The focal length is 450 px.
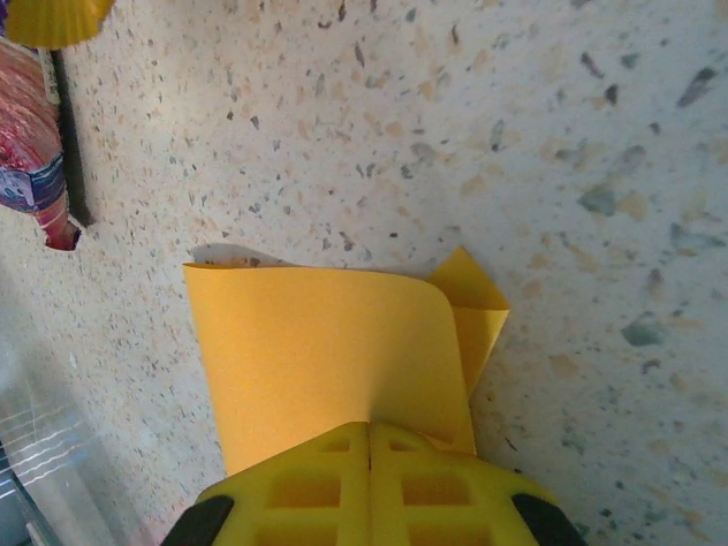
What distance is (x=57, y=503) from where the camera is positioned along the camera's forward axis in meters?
0.423

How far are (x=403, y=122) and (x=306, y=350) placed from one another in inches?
2.00

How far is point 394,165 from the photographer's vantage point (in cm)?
7.3

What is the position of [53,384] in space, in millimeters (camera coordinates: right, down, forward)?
(-200, 72, 287)

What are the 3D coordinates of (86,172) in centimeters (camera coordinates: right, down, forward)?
(-9.6, -3.5, 15.6)

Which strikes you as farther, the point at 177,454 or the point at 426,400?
the point at 177,454

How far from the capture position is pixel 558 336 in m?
0.063

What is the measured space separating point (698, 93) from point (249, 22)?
0.243ft

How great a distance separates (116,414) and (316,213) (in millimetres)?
184

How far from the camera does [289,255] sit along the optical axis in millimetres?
96

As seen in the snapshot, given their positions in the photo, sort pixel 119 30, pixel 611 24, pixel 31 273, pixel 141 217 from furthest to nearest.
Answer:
pixel 31 273 → pixel 141 217 → pixel 119 30 → pixel 611 24

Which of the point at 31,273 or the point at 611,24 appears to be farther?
the point at 31,273

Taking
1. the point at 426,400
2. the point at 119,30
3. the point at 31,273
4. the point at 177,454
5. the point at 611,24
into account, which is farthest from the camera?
the point at 31,273

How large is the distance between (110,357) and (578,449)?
0.637 ft

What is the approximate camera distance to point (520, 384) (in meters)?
0.069

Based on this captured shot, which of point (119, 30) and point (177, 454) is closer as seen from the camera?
point (119, 30)

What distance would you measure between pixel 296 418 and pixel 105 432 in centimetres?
18.6

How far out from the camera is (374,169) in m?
0.076

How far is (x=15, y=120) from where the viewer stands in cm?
13.7

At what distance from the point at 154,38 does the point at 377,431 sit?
4.05 inches

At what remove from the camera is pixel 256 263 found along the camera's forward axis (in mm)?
104

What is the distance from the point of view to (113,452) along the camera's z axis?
236mm

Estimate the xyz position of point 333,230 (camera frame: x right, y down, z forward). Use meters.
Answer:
(-0.006, -0.008, 0.086)
